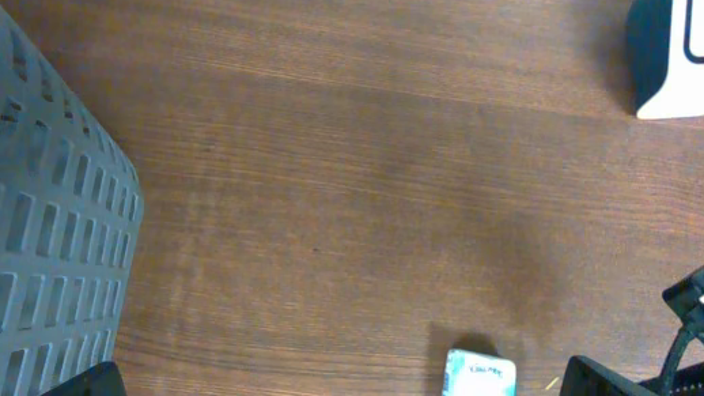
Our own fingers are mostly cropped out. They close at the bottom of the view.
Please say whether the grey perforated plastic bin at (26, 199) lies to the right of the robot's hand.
nope

